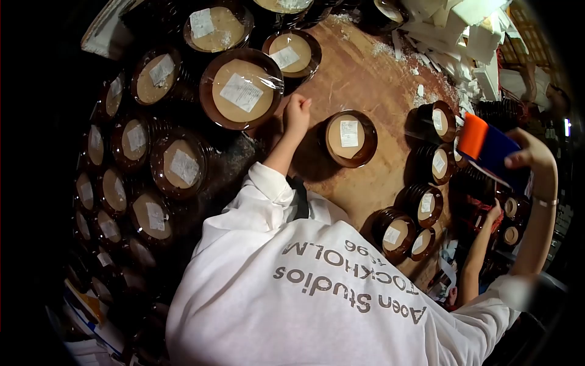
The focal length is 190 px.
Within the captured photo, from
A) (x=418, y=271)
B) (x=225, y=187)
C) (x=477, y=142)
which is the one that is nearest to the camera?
(x=477, y=142)

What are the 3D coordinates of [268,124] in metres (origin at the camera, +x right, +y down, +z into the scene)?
(-0.098, -0.175, 0.516)

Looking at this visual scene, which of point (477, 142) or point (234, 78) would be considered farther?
point (234, 78)

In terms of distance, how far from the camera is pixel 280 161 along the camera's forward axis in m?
0.35

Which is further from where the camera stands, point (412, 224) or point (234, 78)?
point (412, 224)

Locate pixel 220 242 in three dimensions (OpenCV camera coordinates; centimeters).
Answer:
(-9.3, 6.7, 19.4)

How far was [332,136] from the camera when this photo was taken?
0.46 metres

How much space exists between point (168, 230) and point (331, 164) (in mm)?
497

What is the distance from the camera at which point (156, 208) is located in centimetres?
33.8

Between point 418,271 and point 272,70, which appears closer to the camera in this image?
point 272,70

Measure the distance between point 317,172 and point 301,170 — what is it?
0.05m

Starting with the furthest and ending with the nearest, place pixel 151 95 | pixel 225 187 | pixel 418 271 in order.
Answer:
pixel 418 271
pixel 225 187
pixel 151 95

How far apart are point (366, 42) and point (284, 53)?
340mm

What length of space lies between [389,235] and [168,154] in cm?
66.7

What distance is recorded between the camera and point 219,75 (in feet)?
0.85

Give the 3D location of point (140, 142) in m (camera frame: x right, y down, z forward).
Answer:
(-0.369, -0.098, 0.302)

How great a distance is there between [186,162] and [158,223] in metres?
0.18

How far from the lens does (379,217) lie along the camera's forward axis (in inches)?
23.54

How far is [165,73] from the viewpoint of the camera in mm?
277

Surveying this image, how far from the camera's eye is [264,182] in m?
0.31

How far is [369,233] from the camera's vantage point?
61.5cm

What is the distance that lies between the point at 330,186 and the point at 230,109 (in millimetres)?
388

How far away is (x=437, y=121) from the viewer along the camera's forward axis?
501mm
